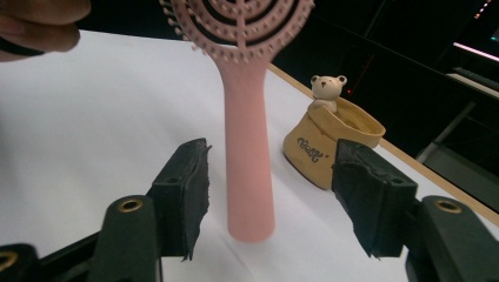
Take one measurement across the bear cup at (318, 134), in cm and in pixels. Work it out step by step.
Physical size ≈ 9.9 cm
Endpoints: (289, 162), (353, 103)
Size in the image = √((353 − 289)² + (162 − 103)²) = 87 px
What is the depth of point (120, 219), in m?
0.060
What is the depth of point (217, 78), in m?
0.424
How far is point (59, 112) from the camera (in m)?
0.236
